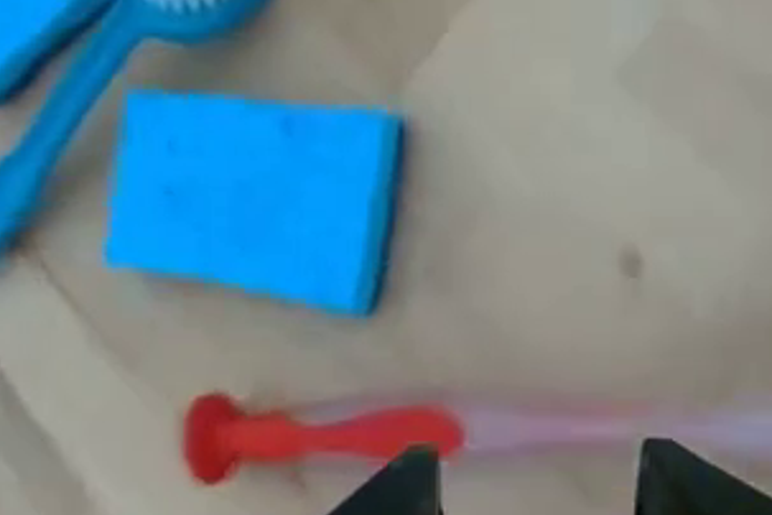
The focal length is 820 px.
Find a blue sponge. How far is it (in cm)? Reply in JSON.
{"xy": [253, 179], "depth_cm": 26.9}
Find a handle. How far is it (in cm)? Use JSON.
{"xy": [16, 184], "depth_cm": 30.8}
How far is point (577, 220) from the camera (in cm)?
24.2
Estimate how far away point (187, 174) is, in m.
0.28
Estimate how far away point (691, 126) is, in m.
0.23
